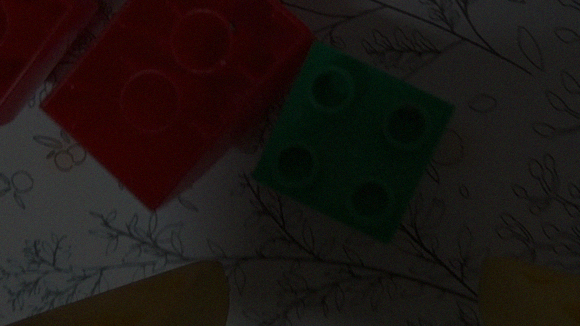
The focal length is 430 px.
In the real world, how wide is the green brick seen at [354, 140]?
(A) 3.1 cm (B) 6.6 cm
(A) 3.1 cm

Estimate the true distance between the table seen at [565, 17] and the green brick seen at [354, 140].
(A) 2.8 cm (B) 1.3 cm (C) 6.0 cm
(C) 6.0 cm

